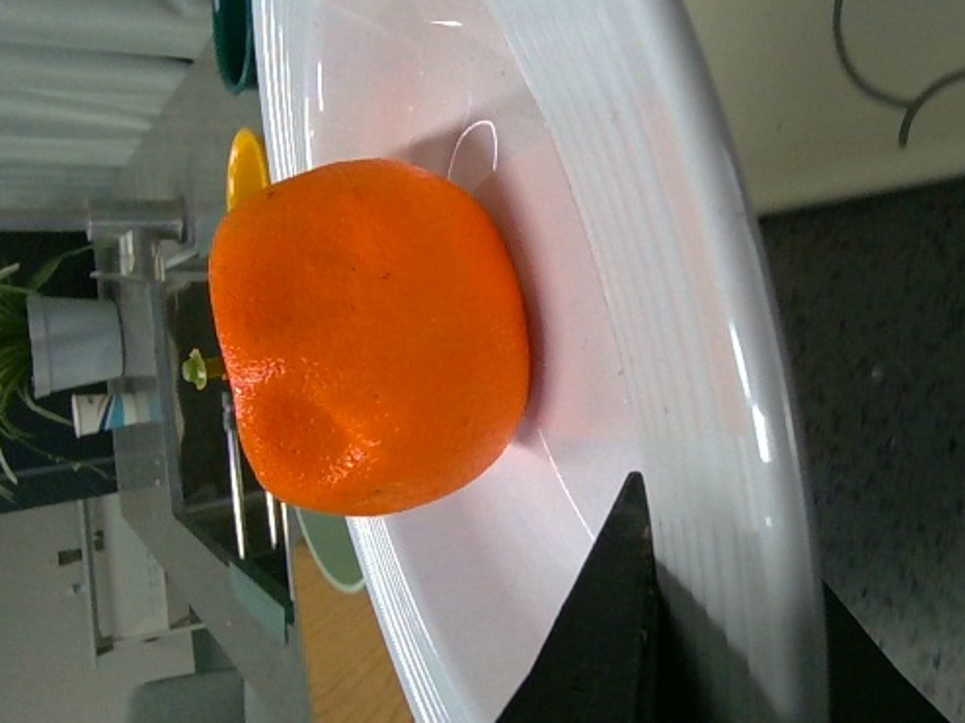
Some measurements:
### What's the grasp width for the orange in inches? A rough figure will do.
2 in

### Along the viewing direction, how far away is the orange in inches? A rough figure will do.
5 in

